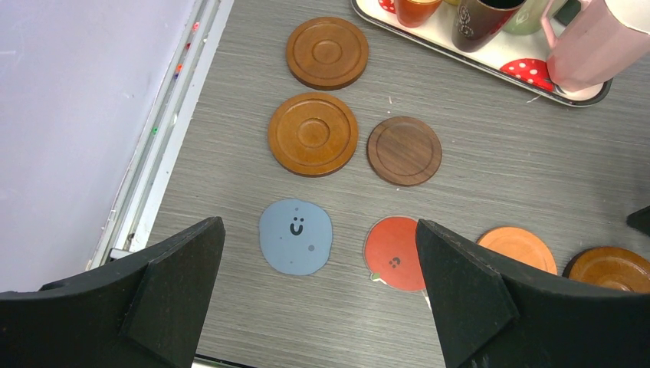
Work out how far the orange coaster at column 513, row 241 is from the camera's viewpoint. Measure in centimeters. Round it. Just the number.
=> 36
Find the true width of the big ringed brown coaster at column 312, row 126. Measure in centimeters. Round it. Just the number.
=> 11
Tell me the distance between the orange coaster at column 513, row 241 and the big ringed brown coaster at column 312, row 126. Measure in centimeters. Round it. Just the number.
=> 26
Depth of the big ringed brown coaster at column 312, row 126 from the viewer, in centimeters? Round it. Just the number.
=> 41
